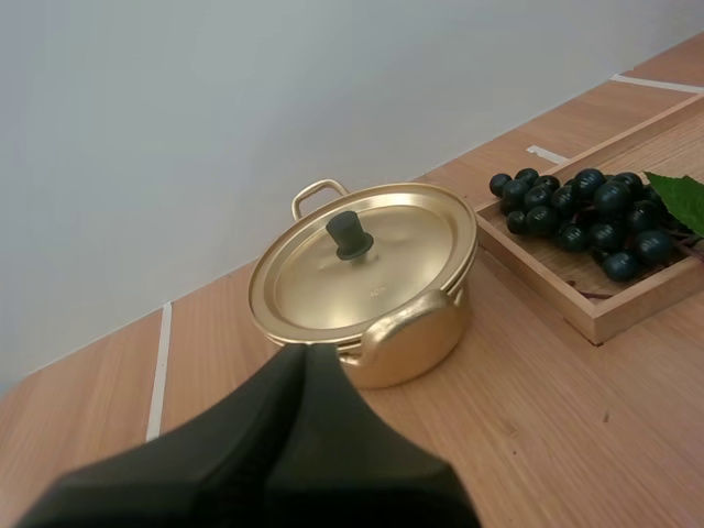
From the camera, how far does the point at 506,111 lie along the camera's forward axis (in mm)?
512

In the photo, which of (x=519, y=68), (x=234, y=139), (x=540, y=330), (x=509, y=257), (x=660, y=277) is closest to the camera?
(x=660, y=277)

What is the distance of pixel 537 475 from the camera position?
218mm

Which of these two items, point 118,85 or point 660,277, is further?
point 118,85

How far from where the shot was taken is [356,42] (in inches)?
16.71

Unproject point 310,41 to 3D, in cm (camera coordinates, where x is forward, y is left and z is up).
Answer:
(41.2, 4.8, 21.5)

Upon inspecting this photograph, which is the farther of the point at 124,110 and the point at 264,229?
the point at 264,229

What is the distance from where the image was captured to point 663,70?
49.6cm

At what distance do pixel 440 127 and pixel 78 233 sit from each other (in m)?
0.409

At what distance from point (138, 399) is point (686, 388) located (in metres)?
0.415

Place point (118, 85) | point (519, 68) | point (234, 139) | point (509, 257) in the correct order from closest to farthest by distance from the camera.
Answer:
point (509, 257) → point (118, 85) → point (234, 139) → point (519, 68)

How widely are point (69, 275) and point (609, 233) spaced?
1.664 ft

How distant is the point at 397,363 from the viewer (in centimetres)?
26.8

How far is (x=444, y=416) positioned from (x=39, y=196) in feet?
1.387

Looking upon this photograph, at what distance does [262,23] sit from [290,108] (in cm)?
8.0

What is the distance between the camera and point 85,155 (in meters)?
0.404

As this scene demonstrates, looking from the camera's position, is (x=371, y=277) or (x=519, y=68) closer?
(x=371, y=277)

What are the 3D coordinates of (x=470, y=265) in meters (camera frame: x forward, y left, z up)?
(0.257, -0.066, -0.002)

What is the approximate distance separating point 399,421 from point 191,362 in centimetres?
22.5

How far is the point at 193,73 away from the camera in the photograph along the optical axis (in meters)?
0.396

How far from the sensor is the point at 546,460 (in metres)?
0.222

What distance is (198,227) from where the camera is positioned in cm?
47.1

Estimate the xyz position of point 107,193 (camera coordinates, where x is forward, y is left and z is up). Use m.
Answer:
(0.426, 0.254, 0.070)
